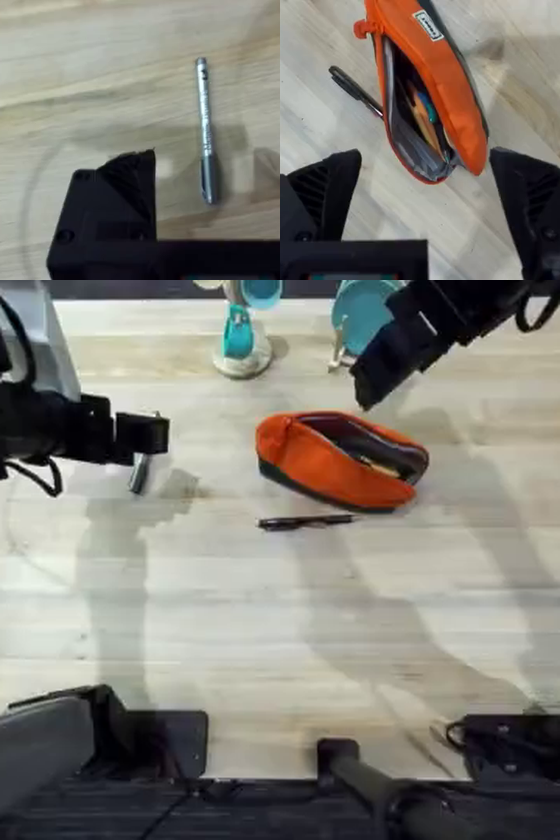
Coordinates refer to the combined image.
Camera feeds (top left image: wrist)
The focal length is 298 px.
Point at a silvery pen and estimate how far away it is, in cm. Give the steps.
Position in the image: (205, 132)
Endpoints: (205, 57), (212, 204)
Apparent size = √((212 - 205)² + (204 - 57)²) = 147 px
Real size ≈ 14.3 cm
Distance = focal length × real size / apparent size = 298 × 14.3 / 147 = 29.0 cm
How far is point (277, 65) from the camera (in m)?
0.30
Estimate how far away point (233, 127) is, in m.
0.30
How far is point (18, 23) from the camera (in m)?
0.31
